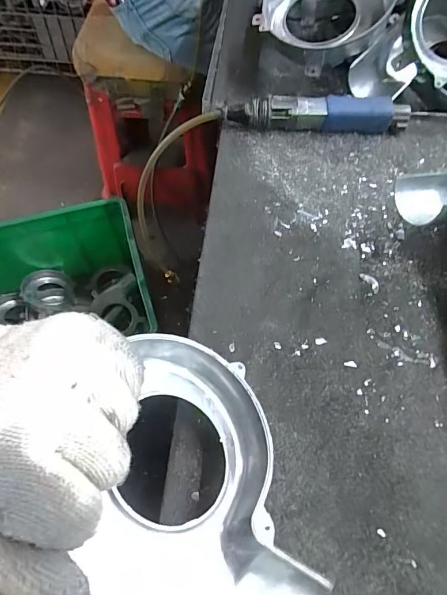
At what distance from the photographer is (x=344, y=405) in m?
0.309

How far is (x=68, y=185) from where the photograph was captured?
1.349 m

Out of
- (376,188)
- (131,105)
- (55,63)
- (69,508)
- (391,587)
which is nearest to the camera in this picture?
(69,508)

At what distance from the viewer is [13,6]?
1.332 m

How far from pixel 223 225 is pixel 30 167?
1.266 metres

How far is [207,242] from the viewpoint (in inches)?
14.58

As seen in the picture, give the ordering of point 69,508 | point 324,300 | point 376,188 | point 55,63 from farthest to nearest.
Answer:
point 55,63, point 376,188, point 324,300, point 69,508

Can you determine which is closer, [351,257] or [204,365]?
[204,365]

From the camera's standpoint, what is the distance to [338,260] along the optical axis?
366mm

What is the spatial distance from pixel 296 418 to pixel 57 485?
0.196 metres

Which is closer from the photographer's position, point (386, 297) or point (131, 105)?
point (386, 297)

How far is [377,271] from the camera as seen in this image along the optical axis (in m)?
0.360

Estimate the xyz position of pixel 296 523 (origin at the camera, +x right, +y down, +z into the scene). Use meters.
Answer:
(0.051, 0.158, 0.273)

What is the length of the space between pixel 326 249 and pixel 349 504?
0.711 feet

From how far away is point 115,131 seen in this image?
1.271m

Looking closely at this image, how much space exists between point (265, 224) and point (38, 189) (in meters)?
1.253

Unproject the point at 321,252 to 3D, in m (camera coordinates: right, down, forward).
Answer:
(0.093, -0.043, 0.371)

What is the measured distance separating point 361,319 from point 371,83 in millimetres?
286

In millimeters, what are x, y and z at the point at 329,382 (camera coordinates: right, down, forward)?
(86, 69, 316)

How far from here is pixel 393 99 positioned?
0.426 meters

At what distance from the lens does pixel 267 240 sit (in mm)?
376

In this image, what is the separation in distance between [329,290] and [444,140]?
0.235 metres

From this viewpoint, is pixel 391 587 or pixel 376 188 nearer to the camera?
pixel 391 587
